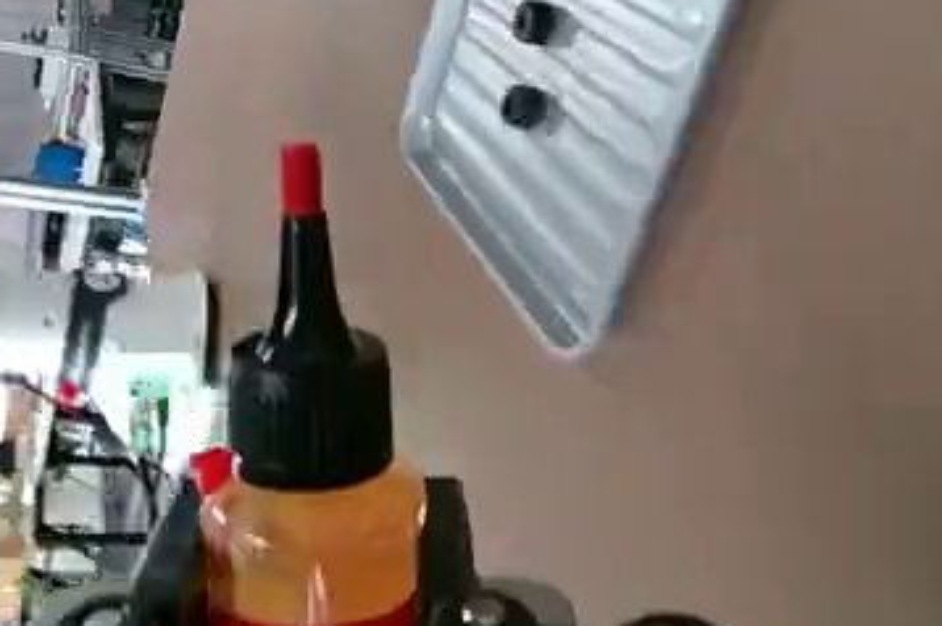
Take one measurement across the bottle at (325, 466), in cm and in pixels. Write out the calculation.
Actual size ~ 2.3 cm
Endpoints: (235, 466), (409, 466)
Size in pixels = 409 - 235 = 174 px
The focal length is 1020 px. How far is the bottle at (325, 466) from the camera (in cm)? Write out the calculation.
Distance = focal length * actual size / size in pixels = 1020 * 2.3 / 174 = 13.5 cm
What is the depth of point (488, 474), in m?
0.502
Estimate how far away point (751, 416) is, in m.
0.343
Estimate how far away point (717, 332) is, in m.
0.364
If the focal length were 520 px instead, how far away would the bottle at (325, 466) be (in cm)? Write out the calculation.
Distance = focal length * actual size / size in pixels = 520 * 2.3 / 174 = 6.9 cm
